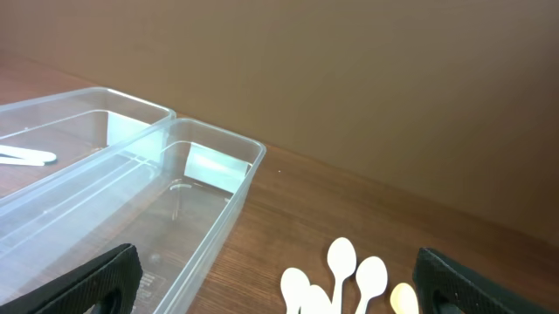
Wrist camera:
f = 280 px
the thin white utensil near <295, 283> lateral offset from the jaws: Right 0.8 inches
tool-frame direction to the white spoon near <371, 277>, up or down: Down
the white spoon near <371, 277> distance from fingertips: 11.9 inches
